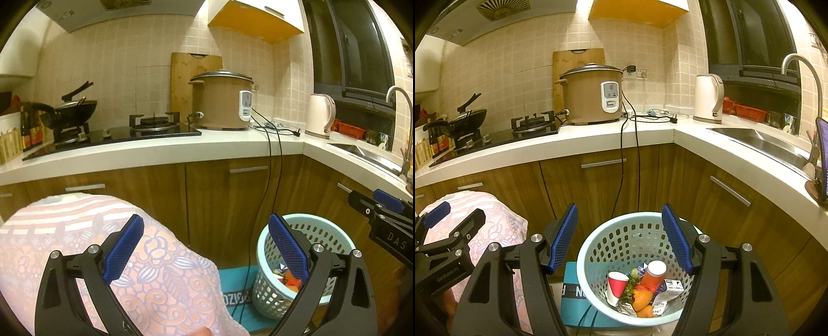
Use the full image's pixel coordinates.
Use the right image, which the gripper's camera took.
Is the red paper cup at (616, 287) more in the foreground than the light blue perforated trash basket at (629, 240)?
Yes.
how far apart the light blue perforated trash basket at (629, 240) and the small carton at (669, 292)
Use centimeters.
18.0 cm.
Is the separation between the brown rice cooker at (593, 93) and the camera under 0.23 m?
No.
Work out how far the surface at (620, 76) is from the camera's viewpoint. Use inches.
22.9 in.
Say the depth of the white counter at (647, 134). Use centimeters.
48.4 cm.
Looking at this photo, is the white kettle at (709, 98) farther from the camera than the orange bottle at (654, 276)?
Yes.
